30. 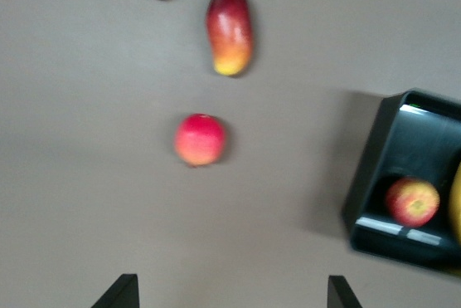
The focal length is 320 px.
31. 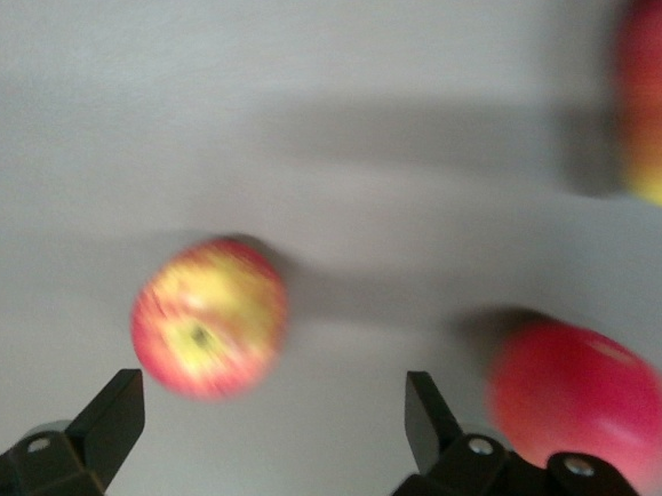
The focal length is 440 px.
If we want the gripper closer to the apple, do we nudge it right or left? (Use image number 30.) Right
